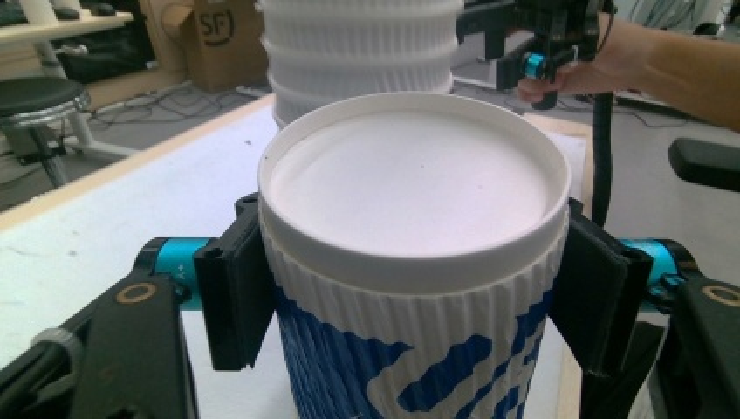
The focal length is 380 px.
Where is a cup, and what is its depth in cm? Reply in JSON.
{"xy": [414, 180], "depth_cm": 8.2}
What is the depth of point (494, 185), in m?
0.080
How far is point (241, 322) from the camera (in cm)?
8.0
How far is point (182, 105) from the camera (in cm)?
239.7
